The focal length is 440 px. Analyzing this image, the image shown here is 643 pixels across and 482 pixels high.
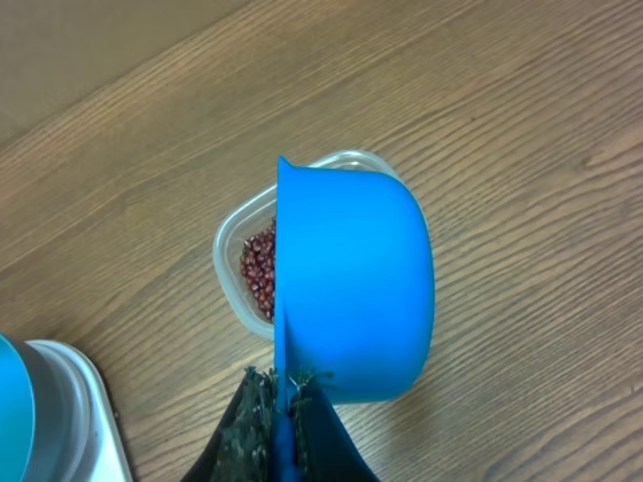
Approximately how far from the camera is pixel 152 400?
0.381 meters

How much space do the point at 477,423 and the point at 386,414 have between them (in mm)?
70

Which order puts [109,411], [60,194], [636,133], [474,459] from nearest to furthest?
[474,459], [109,411], [636,133], [60,194]

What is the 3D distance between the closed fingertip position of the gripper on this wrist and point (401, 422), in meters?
0.289

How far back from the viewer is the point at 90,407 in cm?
36.0

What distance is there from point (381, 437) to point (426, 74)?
35.1cm

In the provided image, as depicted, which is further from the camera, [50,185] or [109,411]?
[50,185]

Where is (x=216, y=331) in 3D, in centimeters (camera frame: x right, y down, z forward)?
(-9.7, 8.3, 39.4)

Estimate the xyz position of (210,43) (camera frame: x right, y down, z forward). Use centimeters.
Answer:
(-13.2, -23.6, 50.8)

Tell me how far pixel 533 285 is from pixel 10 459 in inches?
18.12

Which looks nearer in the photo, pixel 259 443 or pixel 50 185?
pixel 259 443

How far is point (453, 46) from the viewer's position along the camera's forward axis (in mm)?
462

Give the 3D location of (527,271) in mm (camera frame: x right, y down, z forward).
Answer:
(173, 25, 379)

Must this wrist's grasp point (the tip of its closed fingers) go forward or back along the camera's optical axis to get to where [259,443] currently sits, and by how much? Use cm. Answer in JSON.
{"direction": "back", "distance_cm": 3.2}

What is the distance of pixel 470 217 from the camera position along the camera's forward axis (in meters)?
0.400

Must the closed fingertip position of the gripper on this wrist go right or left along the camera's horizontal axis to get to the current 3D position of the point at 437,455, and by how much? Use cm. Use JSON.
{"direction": "right", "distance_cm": 9.6}

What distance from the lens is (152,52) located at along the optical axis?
510 mm

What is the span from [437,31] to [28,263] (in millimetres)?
503

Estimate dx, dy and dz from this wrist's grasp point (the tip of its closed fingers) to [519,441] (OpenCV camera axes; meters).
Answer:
(0.156, 0.118, 0.244)

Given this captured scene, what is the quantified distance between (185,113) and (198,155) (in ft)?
0.198

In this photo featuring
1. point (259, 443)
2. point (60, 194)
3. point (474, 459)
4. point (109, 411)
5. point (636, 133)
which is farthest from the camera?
point (60, 194)

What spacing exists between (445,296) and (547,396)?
4.16 inches

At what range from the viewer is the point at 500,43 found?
17.95 inches

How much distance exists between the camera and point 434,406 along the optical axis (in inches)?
13.92

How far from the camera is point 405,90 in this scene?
1.483 feet

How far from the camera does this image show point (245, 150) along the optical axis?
453mm

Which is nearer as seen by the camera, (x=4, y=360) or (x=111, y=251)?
(x=4, y=360)
